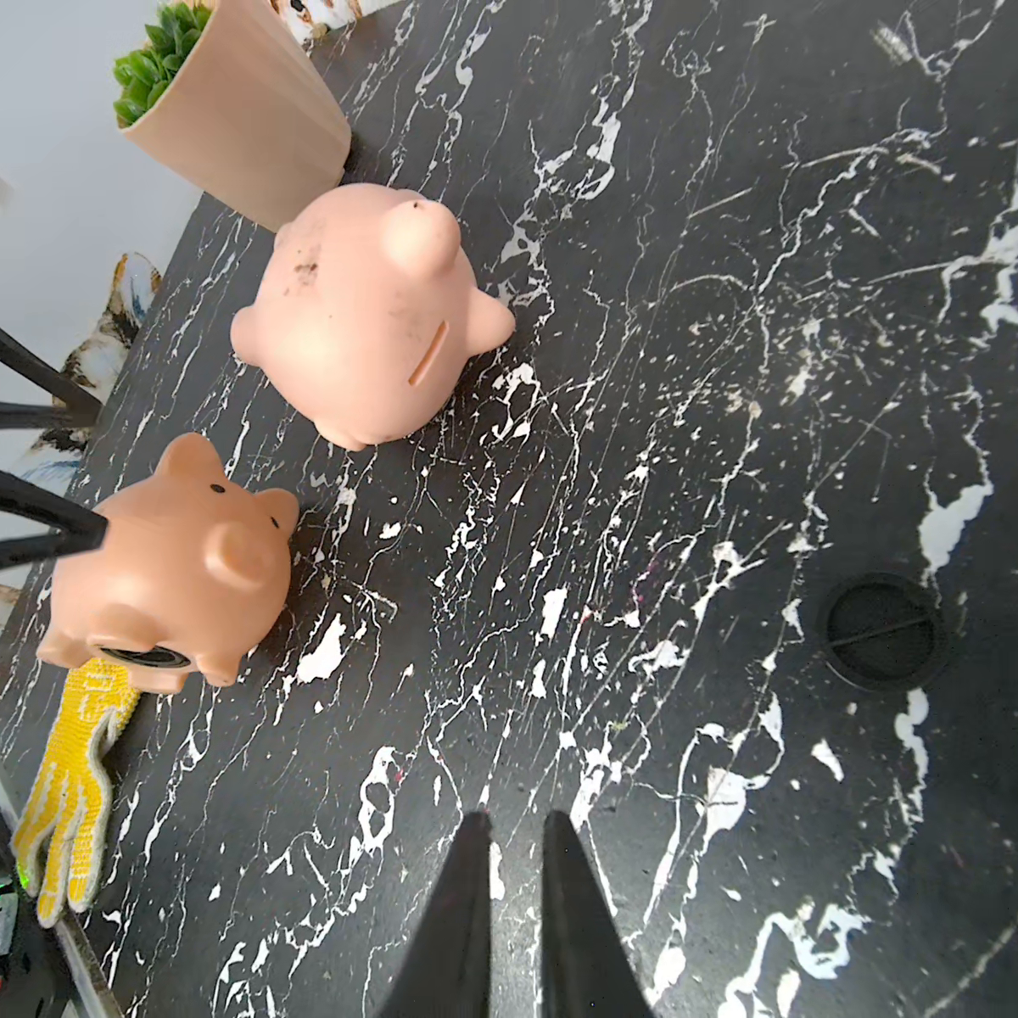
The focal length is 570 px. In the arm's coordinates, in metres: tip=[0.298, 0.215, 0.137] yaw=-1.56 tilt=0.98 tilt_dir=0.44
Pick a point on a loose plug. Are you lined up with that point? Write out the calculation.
Loose plug: pixel (883, 637)
Spot straight below the gripper: (716, 807)
Gap right in the picture ~ 0.060 m
Gap up in the picture ~ 0.047 m
Picture right, in the arm's axes = (cos(yaw), sin(yaw)) = (cos(-1.56), sin(-1.56)) = (0.011, -1.000)
Picture up, in the arm's axes = (-sin(yaw), cos(yaw)) = (1.000, 0.011)
Move = gap right * picture right + gap up * picture up = 0.060 * (0.011, -1.000) + 0.047 * (1.000, 0.011) = (0.048, -0.059) m
Goal = tip + move = (0.298, 0.215) + (0.048, -0.059) = (0.346, 0.156) m
Distance to move = sqrt(0.048**2 + (-0.059)**2) = 0.076 m
Lined up (within 0.02 m)? 0.076 >= 0.02, so no
